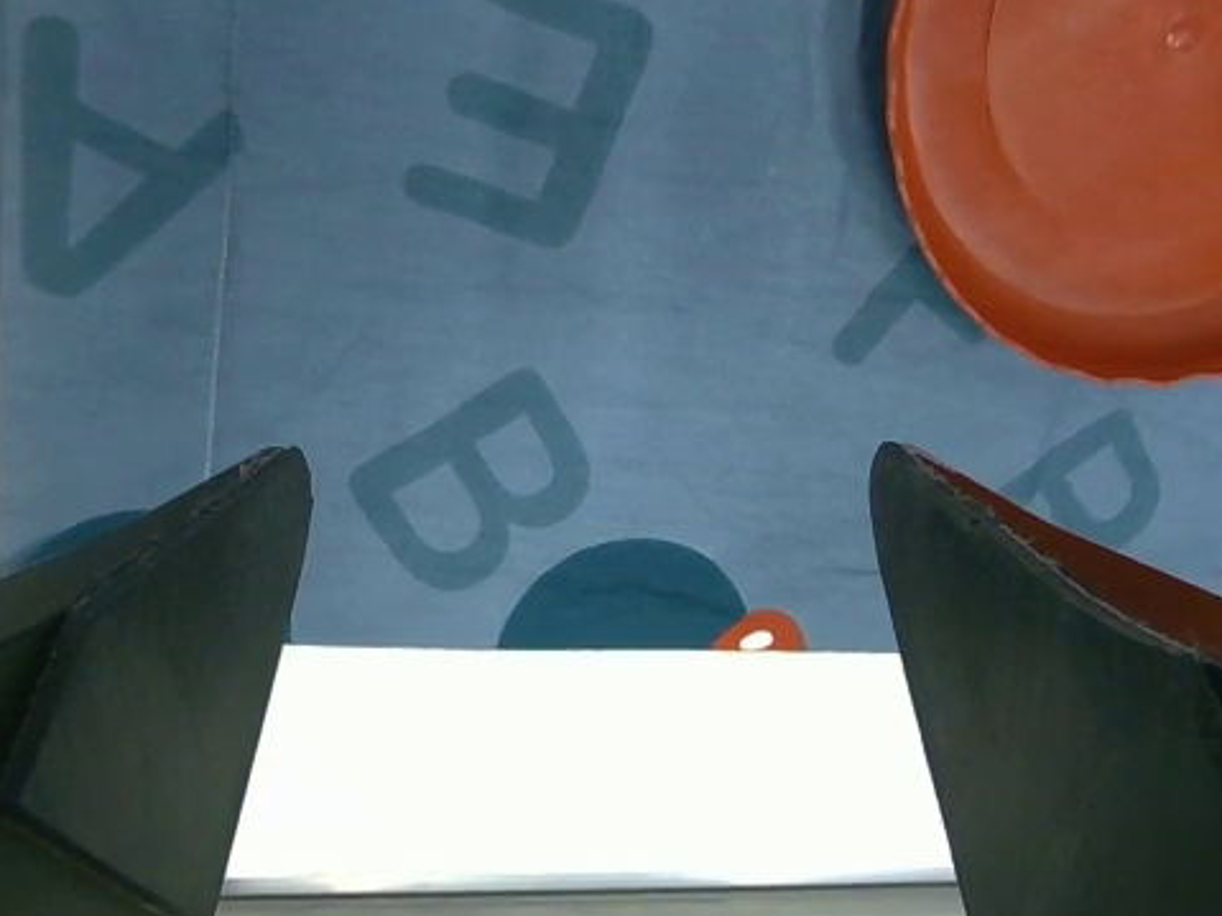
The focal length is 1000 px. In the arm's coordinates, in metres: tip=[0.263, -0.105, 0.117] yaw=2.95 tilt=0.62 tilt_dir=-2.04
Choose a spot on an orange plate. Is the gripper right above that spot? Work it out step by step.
Orange plate: at (1136, 65)
Where the gripper would land: (512, 308)
Offset right in the picture: about 0.158 m
Offset up in the picture: about 0.057 m
Picture right, in the arm's axes = (cos(yaw), sin(yaw)) = (cos(2.95), sin(2.95)) = (-0.982, 0.190)
Picture up, in the arm's axes = (-sin(yaw), cos(yaw)) = (-0.190, -0.982)
Move = offset right * picture right + offset up * picture up = 0.158 * (-0.982, 0.190) + 0.057 * (-0.190, -0.982) = (-0.166, -0.026) m
Goal = tip + move = (0.263, -0.105) + (-0.166, -0.026) = (0.097, -0.131) m
Length of the move = sqrt((-0.166)^2 + (-0.026)^2) = 0.168 m
Lined up (within 0.02 m)? 0.168 >= 0.02, so no
